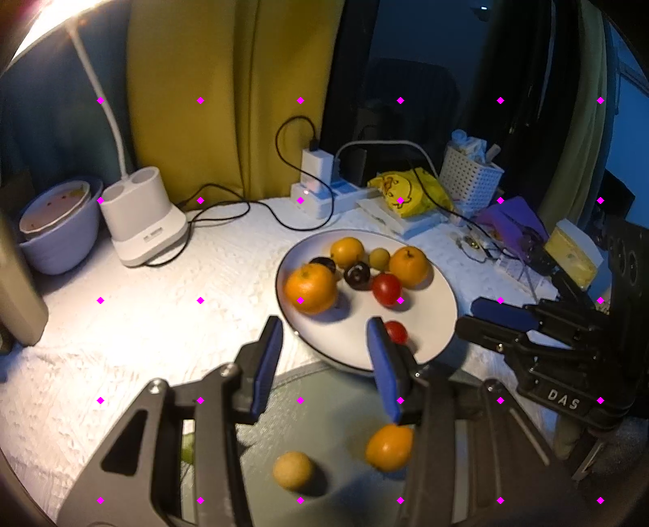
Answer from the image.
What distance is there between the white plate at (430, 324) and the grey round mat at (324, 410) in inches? I'd say 5.1 inches.
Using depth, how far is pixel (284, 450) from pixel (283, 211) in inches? Roughly 11.8 inches.
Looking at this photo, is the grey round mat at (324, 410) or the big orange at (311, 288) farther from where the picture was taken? My answer is the big orange.
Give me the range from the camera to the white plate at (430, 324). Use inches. Somewhere near 8.7 inches.
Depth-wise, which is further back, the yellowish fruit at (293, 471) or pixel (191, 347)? Pixel (191, 347).
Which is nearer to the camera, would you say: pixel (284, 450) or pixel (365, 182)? The nearer one is pixel (284, 450).
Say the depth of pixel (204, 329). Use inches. Estimated at 7.7 inches.
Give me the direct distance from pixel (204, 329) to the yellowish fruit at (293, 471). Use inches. Roughly 5.5 inches.
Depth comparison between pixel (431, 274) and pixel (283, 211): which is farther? My answer is pixel (283, 211).
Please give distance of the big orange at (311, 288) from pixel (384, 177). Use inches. 9.2 inches
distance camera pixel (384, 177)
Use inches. Around 13.8 inches.
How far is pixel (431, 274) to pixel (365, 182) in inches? I get 7.7 inches.
